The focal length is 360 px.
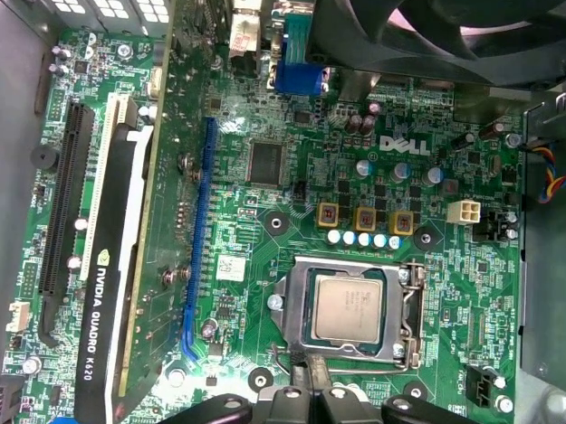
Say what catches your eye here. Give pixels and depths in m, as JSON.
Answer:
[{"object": "cpu", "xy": [346, 307], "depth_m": 0.169}, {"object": "green motherboard", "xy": [263, 228], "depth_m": 0.176}, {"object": "graphics card", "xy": [109, 292], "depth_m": 0.100}, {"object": "black fan", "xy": [426, 30], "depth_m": 0.124}]

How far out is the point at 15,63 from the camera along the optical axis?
0.546 feet

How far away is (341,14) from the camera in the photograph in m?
0.112

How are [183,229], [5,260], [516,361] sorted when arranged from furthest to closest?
[516,361] → [5,260] → [183,229]

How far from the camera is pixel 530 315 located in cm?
18.2

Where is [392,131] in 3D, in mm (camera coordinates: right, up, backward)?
(56, 42, -185)

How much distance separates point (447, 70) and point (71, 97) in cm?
17.3

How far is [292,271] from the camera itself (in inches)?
6.78

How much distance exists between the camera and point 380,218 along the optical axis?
17.8cm

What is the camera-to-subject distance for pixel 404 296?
173mm

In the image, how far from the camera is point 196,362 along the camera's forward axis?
167mm

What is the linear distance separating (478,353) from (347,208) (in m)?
0.097

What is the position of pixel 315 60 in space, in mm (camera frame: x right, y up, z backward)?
(12, 54, -127)

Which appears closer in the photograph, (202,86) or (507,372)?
(202,86)

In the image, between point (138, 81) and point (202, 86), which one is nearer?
point (202, 86)

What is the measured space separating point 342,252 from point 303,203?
0.031 meters

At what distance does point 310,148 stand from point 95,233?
0.364ft

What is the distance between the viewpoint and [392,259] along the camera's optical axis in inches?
6.98
